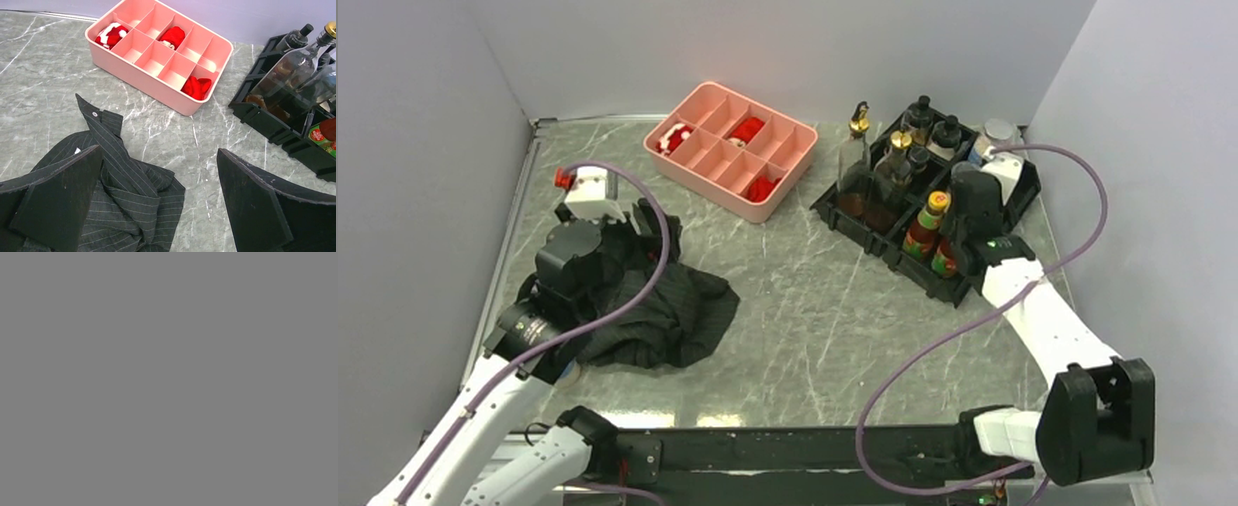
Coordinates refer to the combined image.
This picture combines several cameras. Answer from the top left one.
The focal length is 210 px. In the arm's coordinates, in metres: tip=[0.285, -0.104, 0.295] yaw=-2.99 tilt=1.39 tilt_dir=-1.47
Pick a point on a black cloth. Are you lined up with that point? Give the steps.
Black cloth: pixel (121, 195)
Going straight down, the gripper lands at: (132, 195)
Offset right in the picture ≈ -0.015 m
Offset up in the picture ≈ 0.000 m
Picture right, in the arm's axes = (cos(yaw), sin(yaw)) = (cos(-2.99), sin(-2.99)) = (-0.989, -0.151)
Picture up, in the arm's axes = (-sin(yaw), cos(yaw)) = (0.151, -0.989)
Move = offset right × picture right + offset up × picture up = -0.015 × (-0.989, -0.151) + 0.000 × (0.151, -0.989) = (0.015, 0.002) m
Target = tip + move = (0.285, -0.104) + (0.015, 0.002) = (0.300, -0.102) m
Distance to move = √(0.015² + 0.002²) = 0.015 m
Lined up (within 0.02 m)? 0.015 < 0.02, so yes
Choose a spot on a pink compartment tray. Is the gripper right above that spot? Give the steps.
Pink compartment tray: pixel (153, 78)
Going straight down, the gripper lands at: (132, 195)
Offset right in the picture ≈ 0.023 m
Offset up in the picture ≈ 0.242 m
Picture right, in the arm's axes = (cos(yaw), sin(yaw)) = (cos(-2.99), sin(-2.99)) = (-0.989, -0.151)
Picture up, in the arm's axes = (-sin(yaw), cos(yaw)) = (0.151, -0.989)
Move = offset right × picture right + offset up × picture up = 0.023 × (-0.989, -0.151) + 0.242 × (0.151, -0.989) = (0.014, -0.243) m
Target = tip + move = (0.285, -0.104) + (0.014, -0.243) = (0.299, -0.347) m
Distance to move = √(0.014² + (-0.243)²) = 0.243 m
Lined up (within 0.02 m)? 0.243 ≥ 0.02, so no
